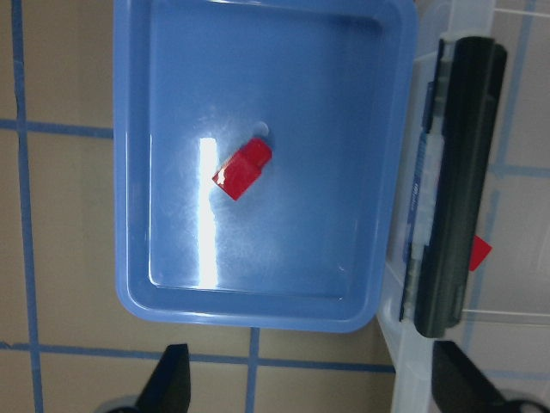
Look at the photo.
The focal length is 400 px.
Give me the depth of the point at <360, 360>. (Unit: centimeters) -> 40.4 centimeters
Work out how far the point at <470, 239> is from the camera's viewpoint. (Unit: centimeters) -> 24.5 centimeters
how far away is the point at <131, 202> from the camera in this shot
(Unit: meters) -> 0.336 meters
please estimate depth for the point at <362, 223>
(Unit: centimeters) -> 37.0 centimeters
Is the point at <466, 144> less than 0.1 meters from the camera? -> no
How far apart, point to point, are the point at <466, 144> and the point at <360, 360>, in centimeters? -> 25.7 centimeters
